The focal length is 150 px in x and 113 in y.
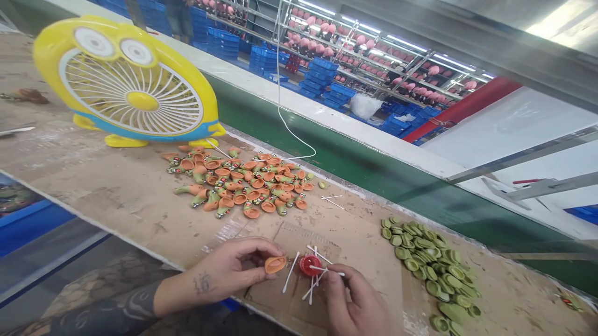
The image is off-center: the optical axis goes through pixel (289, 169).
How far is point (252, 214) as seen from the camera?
0.316m

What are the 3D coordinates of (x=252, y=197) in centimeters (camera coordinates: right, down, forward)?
(-8.7, 8.7, 34.3)

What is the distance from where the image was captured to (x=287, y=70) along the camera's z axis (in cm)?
409.5

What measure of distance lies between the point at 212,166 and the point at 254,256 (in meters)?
0.269

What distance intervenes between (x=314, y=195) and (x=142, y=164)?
432 mm

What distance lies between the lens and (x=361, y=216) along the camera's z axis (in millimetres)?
414

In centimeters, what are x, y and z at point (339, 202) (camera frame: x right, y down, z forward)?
(14.4, 12.8, 42.6)

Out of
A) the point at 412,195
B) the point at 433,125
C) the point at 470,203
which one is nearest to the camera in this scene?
the point at 412,195

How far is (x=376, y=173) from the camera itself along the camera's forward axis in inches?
24.48

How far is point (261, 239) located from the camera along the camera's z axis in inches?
8.80

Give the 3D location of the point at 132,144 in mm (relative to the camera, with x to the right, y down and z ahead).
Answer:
(-390, -83, 362)

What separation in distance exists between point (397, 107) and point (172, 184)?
21.479ft

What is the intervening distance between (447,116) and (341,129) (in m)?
1.415

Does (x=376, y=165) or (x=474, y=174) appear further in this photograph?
(x=474, y=174)

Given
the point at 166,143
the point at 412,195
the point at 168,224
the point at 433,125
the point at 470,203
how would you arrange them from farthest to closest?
the point at 433,125
the point at 470,203
the point at 412,195
the point at 166,143
the point at 168,224

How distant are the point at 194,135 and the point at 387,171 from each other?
749 mm

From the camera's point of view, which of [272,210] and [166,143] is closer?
[272,210]

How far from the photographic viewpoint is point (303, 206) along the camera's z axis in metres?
0.371

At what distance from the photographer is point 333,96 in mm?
3012

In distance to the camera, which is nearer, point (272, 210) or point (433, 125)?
point (272, 210)

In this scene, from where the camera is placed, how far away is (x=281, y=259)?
0.715ft

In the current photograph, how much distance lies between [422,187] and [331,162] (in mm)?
466

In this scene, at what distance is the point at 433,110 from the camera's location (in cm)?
294.2
